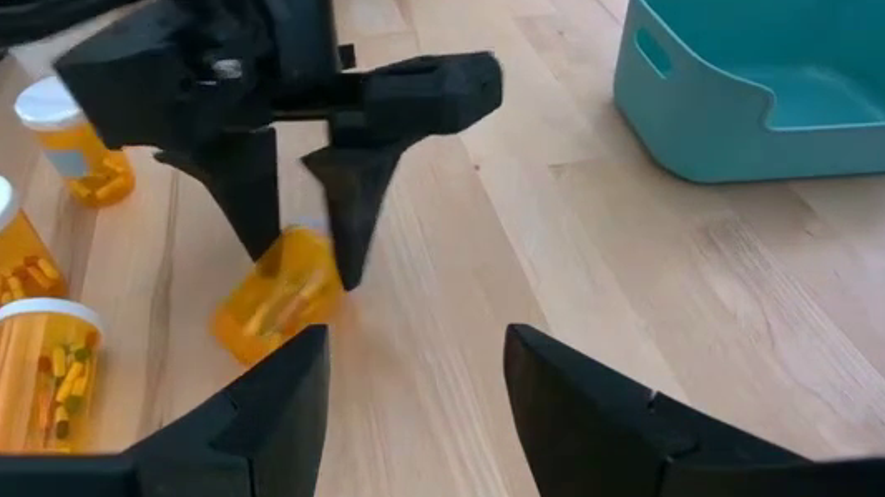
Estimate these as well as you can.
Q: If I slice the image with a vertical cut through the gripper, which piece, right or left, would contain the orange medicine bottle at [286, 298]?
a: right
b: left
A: b
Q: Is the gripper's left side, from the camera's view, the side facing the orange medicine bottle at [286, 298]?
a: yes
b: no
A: a
